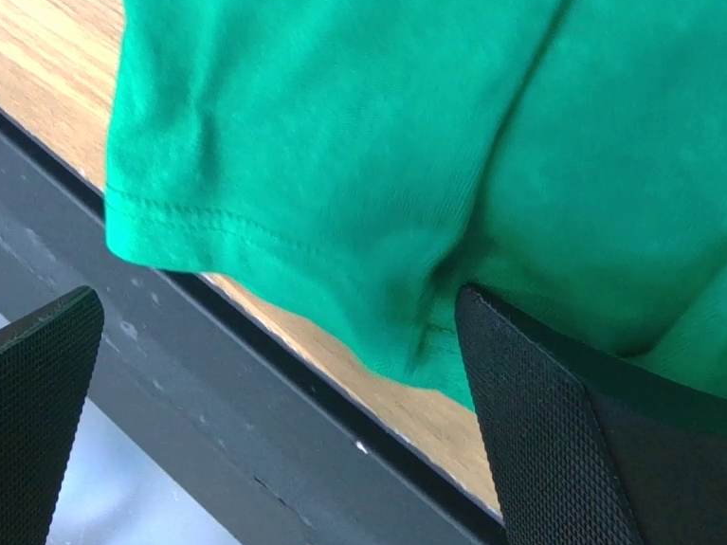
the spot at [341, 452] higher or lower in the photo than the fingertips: lower
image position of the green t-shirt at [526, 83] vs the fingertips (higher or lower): higher
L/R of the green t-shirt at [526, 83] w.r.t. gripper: right
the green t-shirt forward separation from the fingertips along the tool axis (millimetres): 15
